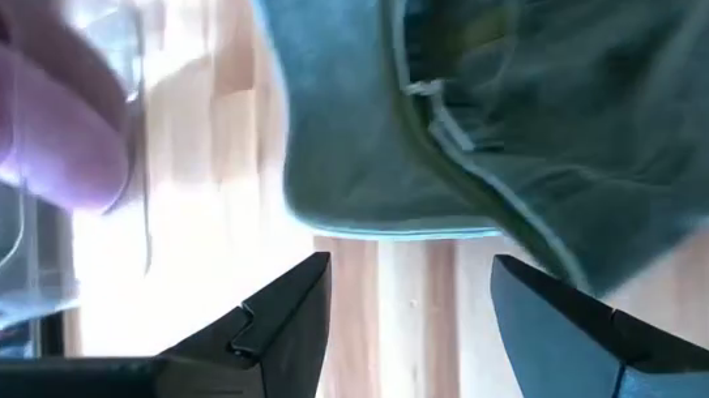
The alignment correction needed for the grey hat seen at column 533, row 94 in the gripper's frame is 4.8 centimeters to the right and 3.9 centimeters up.
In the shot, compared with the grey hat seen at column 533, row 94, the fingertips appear lower.
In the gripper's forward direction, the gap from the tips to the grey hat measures 7.2 centimeters.
